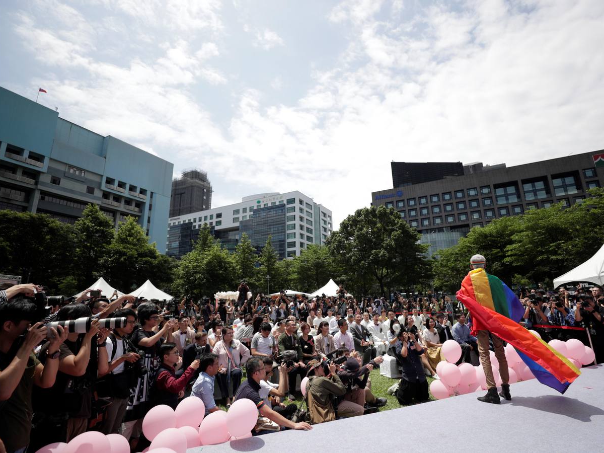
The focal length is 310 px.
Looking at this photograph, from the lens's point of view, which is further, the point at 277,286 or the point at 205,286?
the point at 277,286

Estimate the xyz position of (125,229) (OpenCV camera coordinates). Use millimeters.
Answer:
(-19988, 333, 36323)

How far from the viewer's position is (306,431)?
3453 millimetres

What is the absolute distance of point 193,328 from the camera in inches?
360

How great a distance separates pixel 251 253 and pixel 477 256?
131 ft

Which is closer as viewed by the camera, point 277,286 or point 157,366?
point 157,366

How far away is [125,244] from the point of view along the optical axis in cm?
3468

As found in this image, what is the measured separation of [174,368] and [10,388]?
261 centimetres

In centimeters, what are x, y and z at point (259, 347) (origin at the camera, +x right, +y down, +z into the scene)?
(-95, 274, 708)

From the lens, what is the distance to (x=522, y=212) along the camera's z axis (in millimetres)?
61064

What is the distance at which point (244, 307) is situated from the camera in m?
13.1

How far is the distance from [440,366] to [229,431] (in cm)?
366

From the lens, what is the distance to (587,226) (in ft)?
72.4

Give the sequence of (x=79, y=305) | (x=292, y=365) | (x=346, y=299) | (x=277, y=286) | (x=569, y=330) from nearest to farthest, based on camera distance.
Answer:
(x=79, y=305)
(x=292, y=365)
(x=569, y=330)
(x=346, y=299)
(x=277, y=286)

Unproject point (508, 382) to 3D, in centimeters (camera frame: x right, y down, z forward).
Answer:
(283, 213, 413)

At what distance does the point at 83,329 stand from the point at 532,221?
34.6 m

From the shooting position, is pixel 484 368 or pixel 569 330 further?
pixel 569 330

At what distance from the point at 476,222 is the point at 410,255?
43.8 metres

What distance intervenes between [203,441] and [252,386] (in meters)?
0.82

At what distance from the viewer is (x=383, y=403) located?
564 centimetres

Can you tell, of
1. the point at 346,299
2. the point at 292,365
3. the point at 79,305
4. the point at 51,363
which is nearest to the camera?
the point at 51,363

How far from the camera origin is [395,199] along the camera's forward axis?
75717mm

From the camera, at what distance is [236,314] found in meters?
14.6
